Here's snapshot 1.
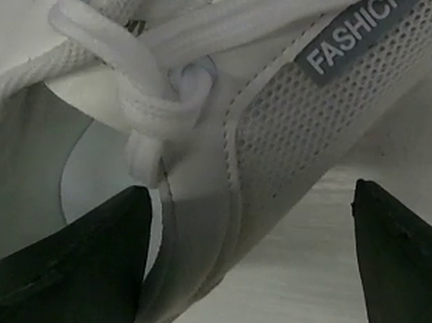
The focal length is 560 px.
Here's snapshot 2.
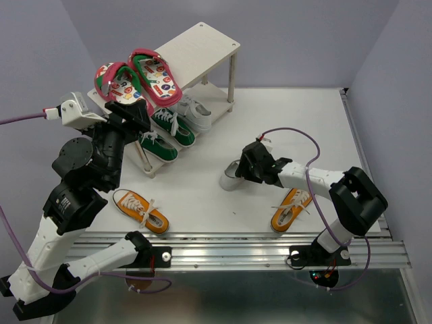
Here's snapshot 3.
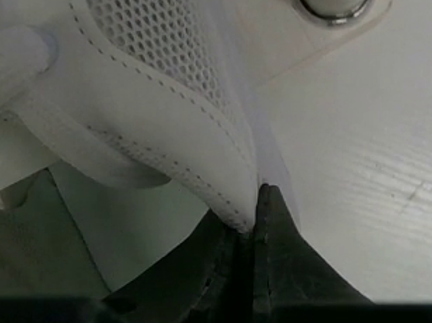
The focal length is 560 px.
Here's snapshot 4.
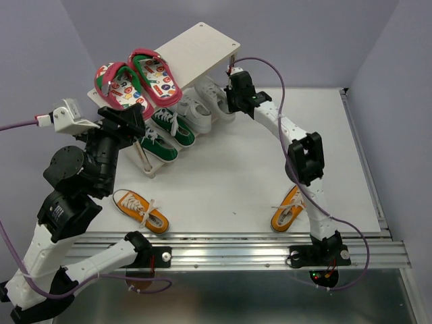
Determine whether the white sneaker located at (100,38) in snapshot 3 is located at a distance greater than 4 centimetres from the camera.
yep
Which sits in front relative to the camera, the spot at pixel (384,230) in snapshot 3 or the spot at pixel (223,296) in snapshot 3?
spot at pixel (223,296) in snapshot 3
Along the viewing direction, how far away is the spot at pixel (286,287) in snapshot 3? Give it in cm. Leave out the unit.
8.2
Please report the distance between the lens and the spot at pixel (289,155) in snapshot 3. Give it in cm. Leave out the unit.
25.3
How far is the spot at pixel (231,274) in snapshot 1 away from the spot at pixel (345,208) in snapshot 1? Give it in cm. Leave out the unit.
5.3
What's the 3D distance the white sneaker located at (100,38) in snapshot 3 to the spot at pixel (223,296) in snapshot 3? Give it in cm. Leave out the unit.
5.3
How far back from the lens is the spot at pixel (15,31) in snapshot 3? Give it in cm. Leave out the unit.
9.9
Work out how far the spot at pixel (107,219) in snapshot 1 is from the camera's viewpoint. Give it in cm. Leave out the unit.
11.9
